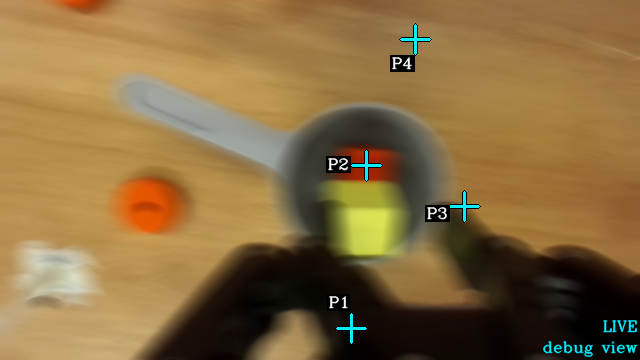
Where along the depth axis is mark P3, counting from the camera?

25.5 centimetres.

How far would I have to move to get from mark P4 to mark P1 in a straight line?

19.7 centimetres.

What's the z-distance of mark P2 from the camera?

20.8 centimetres.

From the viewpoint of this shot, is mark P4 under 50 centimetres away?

Yes.

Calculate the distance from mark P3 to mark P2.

9.2 centimetres.

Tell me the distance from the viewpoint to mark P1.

8.4 centimetres.

